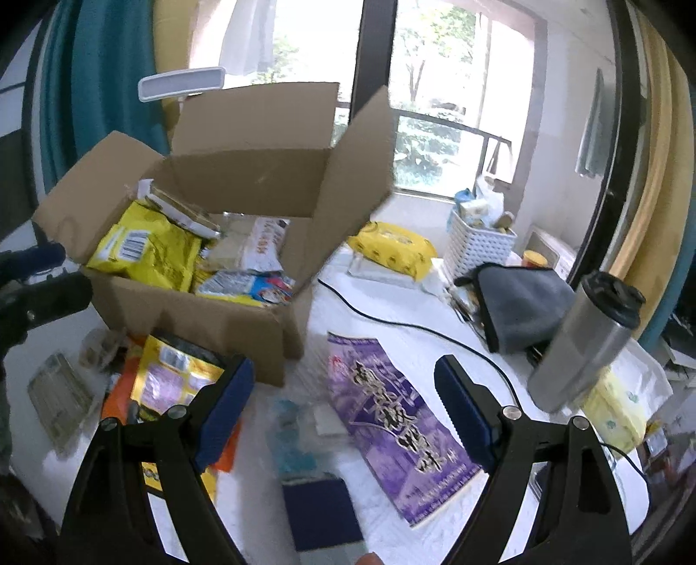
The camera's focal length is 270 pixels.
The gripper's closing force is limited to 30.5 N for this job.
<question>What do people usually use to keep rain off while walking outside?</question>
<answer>An umbrella</answer>
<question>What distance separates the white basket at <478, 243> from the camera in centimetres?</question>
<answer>approximately 38.4 centimeters</answer>
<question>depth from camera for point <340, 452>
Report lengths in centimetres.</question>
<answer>approximately 19.2 centimeters</answer>
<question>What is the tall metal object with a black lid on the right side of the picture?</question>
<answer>A tumbler or travel mug</answer>
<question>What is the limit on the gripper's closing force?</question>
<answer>The closing force is limited to 30.5 N.</answer>
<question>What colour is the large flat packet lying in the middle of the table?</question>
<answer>The packet is mostly purple.</answer>
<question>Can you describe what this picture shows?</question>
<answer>A gripper's black fingers reach over a cluttered white table by a window, with a box of packaged goods, loose packets, a basket and a metal drinking container.</answer>
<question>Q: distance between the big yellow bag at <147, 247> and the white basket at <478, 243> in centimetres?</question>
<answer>approximately 44.4 centimeters</answer>
